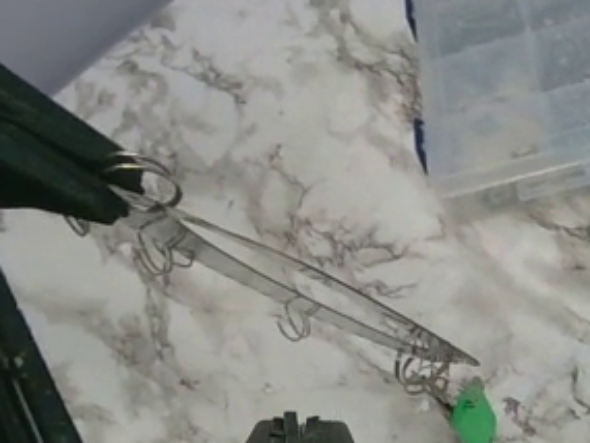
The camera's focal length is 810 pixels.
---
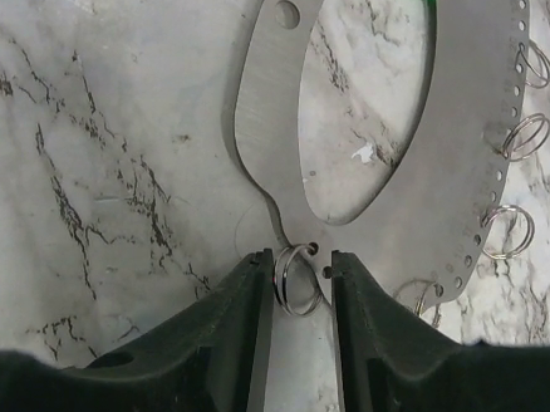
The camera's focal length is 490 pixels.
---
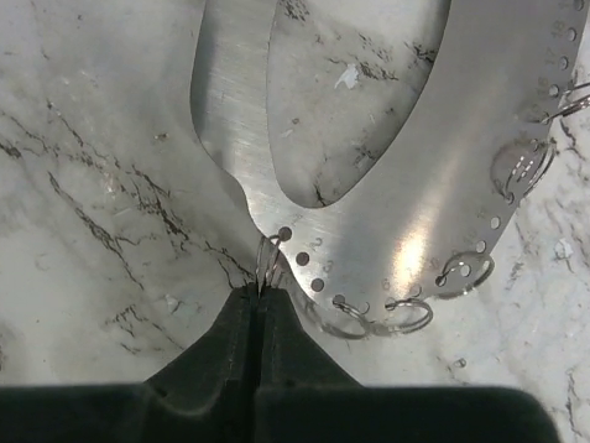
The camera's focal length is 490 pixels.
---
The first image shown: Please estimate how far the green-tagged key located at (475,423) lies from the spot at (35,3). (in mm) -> 593 mm
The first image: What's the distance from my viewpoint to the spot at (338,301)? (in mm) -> 482 mm
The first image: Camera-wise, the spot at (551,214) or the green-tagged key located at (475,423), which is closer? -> the green-tagged key located at (475,423)
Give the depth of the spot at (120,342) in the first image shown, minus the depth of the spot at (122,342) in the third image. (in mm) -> 375 mm
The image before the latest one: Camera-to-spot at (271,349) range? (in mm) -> 157 mm
